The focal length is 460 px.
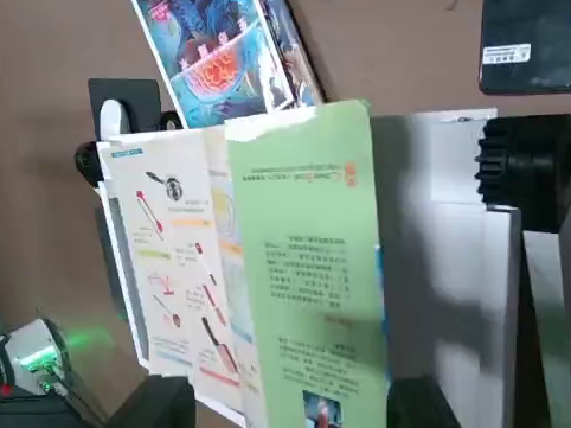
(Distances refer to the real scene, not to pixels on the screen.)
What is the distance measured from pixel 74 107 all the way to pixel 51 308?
2.077ft

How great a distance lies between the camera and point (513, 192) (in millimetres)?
183

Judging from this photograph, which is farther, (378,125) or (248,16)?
(248,16)

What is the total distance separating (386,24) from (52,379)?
4.066 feet

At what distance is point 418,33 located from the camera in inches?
13.46

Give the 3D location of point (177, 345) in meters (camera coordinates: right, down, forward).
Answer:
(-0.105, 0.129, 0.448)

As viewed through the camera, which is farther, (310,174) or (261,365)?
(261,365)

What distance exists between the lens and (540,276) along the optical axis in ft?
0.652

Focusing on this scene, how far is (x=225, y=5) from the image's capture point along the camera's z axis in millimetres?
464

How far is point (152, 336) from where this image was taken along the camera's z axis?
48.4 centimetres

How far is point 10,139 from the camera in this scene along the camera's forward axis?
1127 millimetres

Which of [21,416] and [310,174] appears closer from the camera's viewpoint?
[310,174]

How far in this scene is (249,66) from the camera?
460 mm

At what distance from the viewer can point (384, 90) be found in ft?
1.224

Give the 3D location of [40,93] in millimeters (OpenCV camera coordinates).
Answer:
(-462, -228, 919)

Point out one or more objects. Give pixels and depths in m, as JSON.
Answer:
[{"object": "green page", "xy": [310, 299], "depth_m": 0.231}]

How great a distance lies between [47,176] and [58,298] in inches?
13.04

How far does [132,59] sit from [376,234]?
556 mm
